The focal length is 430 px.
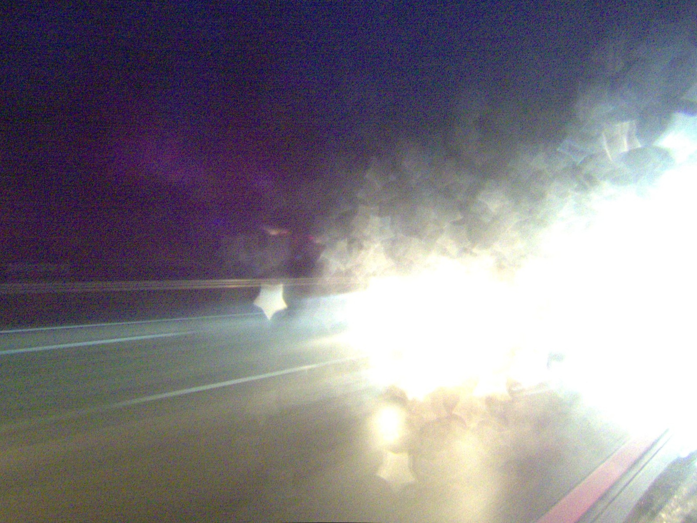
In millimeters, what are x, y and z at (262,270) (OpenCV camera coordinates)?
(-4874, 507, 24068)

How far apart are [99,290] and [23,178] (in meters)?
14.8

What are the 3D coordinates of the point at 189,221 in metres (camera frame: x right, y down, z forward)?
(-14.37, -3.49, 38.34)

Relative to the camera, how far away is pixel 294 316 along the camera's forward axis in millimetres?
11112

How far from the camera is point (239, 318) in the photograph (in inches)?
413

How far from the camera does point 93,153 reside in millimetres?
18281

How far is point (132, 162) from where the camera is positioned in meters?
46.9

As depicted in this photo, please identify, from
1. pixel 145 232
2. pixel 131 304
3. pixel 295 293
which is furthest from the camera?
pixel 145 232

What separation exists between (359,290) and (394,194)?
23.9 metres

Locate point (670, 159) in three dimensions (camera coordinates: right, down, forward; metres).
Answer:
(43.45, -13.25, 60.54)

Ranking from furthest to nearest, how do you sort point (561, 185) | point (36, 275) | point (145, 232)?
point (561, 185)
point (145, 232)
point (36, 275)

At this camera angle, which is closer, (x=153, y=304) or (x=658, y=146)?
(x=153, y=304)

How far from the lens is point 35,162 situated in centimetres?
2290

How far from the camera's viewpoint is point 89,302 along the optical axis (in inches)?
503

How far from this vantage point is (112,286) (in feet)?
43.3

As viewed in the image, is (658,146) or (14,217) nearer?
(14,217)

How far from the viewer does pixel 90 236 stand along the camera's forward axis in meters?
19.2

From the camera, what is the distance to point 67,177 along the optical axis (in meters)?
18.6

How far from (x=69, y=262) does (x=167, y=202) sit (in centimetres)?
4333

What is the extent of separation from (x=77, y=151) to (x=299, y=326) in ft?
46.4

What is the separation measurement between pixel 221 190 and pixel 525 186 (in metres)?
34.6

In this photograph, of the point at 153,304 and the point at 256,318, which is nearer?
the point at 256,318

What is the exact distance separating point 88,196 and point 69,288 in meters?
7.85
